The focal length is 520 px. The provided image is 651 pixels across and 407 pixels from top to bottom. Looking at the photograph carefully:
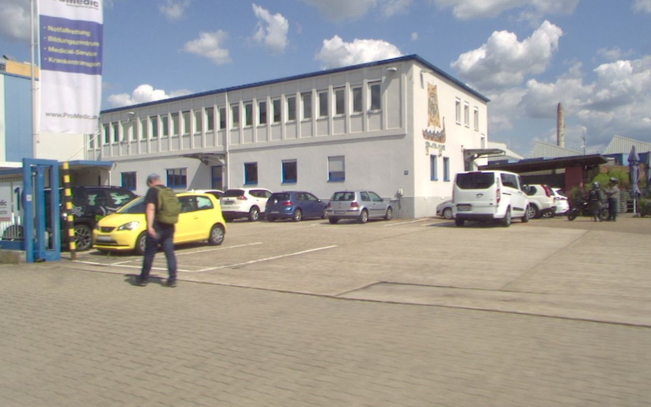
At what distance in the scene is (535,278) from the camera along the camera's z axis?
838cm

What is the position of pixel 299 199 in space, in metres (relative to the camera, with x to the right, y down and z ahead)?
(-1.27, -0.21, 25.11)

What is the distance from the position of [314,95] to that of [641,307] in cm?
2400

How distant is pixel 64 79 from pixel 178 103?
22766 mm

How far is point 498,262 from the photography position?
33.3ft

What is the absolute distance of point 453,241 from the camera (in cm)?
1432

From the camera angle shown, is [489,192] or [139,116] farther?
[139,116]

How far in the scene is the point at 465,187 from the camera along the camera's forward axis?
19.1 m

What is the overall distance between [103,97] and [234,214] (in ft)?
43.2

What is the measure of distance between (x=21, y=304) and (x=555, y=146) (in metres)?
69.6

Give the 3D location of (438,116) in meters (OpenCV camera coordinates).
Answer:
(6.20, -4.59, 28.60)

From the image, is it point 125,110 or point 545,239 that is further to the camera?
point 125,110

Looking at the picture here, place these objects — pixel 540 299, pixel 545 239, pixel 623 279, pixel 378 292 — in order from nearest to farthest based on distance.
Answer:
1. pixel 540 299
2. pixel 378 292
3. pixel 623 279
4. pixel 545 239

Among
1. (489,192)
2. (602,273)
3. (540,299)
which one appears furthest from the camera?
(489,192)

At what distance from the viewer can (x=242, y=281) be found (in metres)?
8.18

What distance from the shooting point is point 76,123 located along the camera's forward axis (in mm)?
12463

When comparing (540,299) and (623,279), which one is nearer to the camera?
(540,299)

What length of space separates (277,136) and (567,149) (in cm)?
4962

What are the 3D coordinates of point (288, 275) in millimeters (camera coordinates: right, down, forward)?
(-651, 1192, 8914)

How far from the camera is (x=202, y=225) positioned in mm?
13844

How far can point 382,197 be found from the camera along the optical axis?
87.3 feet

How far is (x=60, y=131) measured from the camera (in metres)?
12.3

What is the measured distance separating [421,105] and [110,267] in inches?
775
